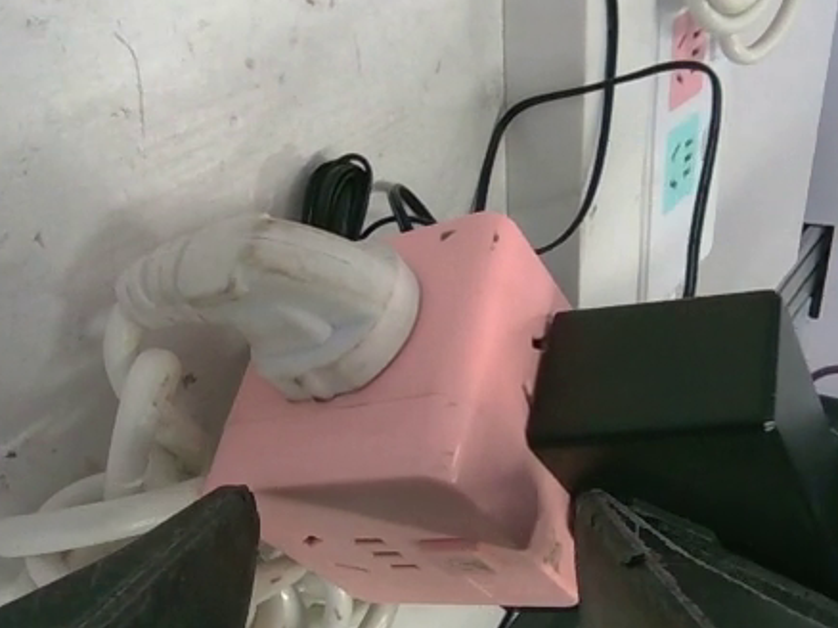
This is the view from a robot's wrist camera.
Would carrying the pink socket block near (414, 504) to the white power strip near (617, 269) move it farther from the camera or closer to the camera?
farther
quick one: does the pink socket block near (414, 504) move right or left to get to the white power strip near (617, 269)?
right
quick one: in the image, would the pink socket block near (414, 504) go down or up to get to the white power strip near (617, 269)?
up
